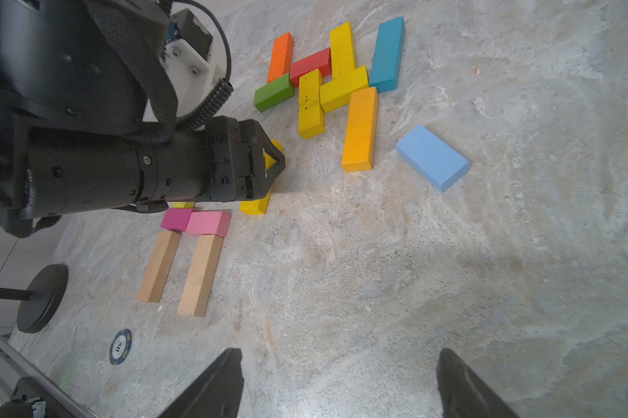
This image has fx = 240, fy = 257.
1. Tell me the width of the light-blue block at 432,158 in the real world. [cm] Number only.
3.2
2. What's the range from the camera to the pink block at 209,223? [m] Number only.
0.313
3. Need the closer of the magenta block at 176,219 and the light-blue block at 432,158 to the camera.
light-blue block
